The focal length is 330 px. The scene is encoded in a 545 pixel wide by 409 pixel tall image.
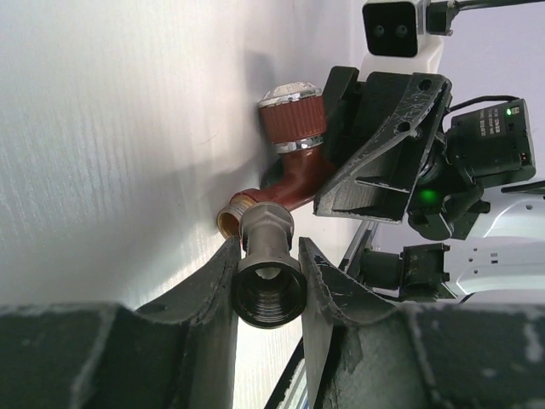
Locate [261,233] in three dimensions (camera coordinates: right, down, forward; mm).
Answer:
(-5, 12, 134)

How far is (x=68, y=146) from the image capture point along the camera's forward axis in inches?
3.84

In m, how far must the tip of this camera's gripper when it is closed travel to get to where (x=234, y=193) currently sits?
0.05

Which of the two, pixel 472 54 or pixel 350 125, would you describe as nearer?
pixel 350 125

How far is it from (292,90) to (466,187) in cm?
20.5

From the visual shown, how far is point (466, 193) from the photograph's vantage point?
0.994 feet

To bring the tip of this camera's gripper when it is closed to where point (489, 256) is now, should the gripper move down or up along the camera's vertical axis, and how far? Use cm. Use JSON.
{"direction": "down", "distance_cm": 5.2}

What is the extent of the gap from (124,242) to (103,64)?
60mm

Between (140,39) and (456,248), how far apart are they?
504 millimetres

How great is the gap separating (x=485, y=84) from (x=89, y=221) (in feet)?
2.65

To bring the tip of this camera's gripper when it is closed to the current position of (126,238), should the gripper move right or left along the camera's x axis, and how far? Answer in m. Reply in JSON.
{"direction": "left", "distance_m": 0.052}

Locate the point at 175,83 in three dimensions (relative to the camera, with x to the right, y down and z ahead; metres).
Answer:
(-0.041, -0.051, 0.138)

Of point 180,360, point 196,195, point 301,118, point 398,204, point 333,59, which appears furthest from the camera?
point 333,59

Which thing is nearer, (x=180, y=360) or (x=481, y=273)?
(x=180, y=360)

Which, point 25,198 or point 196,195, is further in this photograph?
point 196,195

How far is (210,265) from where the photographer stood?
110 millimetres

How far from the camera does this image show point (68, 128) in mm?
97

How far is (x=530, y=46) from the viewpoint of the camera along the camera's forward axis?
2.094 feet

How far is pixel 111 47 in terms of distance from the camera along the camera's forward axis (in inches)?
4.28

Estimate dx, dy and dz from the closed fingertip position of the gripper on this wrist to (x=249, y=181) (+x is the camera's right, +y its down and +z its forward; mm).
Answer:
(-14, -33, 53)

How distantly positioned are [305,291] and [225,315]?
0.03 metres

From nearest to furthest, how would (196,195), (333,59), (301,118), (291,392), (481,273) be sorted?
(196,195), (301,118), (291,392), (333,59), (481,273)

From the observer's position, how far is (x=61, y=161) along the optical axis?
96 mm

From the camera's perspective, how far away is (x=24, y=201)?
0.09m

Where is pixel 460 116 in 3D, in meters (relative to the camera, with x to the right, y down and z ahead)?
(0.159, -0.076, 0.282)

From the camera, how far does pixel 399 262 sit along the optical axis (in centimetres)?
54.5

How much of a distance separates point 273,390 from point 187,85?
24.1cm
